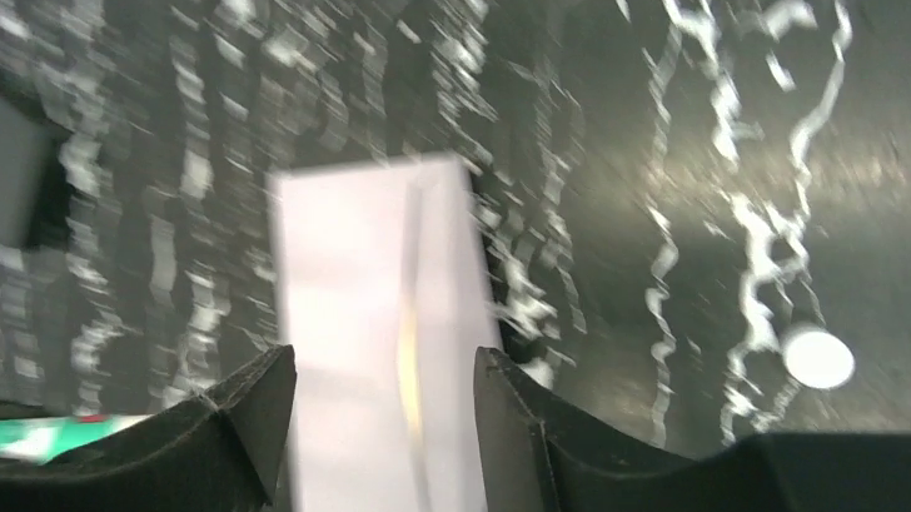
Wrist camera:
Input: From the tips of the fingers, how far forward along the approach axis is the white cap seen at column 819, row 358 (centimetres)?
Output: 2.4cm
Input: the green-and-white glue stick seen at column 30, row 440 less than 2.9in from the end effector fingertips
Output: no
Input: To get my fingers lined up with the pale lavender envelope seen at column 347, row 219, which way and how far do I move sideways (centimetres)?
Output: left by 2.5cm
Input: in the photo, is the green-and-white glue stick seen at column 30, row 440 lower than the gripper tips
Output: yes
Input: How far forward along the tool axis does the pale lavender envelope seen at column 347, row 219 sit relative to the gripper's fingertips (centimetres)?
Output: 14.8cm
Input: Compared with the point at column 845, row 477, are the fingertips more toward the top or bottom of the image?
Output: top
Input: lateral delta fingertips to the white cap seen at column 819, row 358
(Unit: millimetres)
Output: right by 159mm
